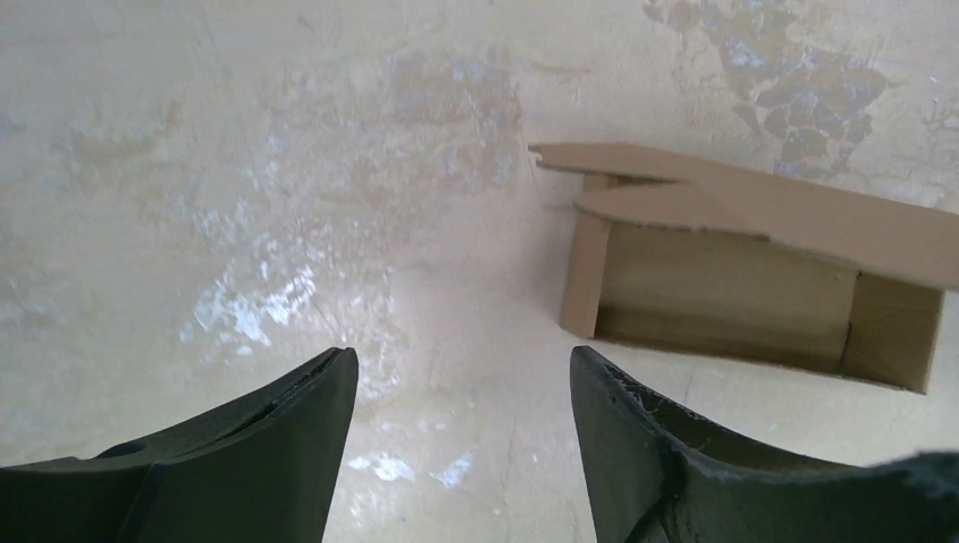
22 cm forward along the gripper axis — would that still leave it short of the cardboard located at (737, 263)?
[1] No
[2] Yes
1
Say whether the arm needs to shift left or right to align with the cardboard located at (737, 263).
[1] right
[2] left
1
